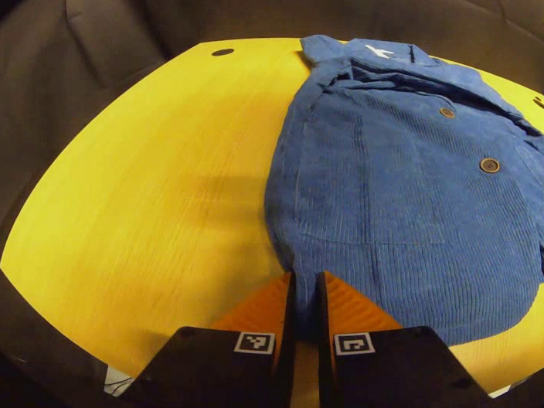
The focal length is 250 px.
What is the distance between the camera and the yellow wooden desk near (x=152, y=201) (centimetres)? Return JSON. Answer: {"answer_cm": 22}
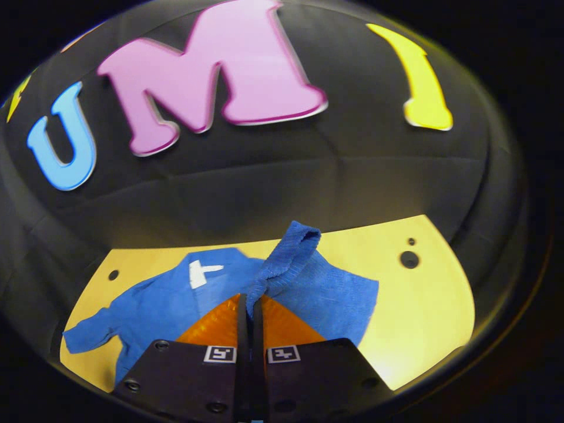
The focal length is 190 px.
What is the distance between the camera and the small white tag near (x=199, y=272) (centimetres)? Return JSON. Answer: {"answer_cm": 41}
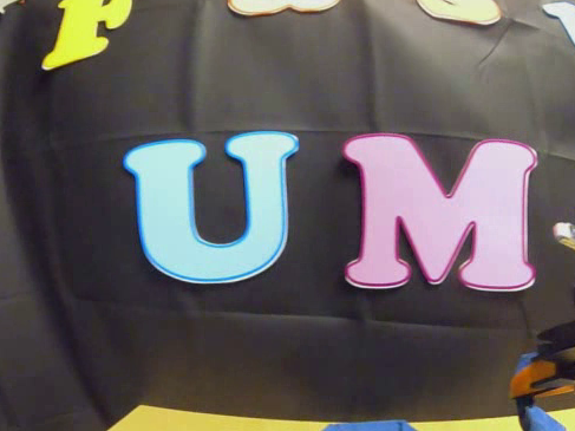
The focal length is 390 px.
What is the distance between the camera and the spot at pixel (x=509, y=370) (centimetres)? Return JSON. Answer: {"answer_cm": 60}
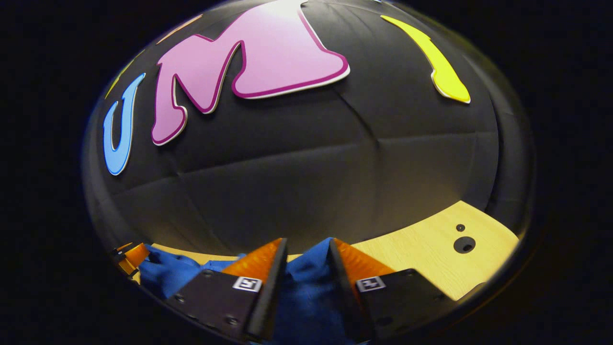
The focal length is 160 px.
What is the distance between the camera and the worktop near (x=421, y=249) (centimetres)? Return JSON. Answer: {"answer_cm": 20}
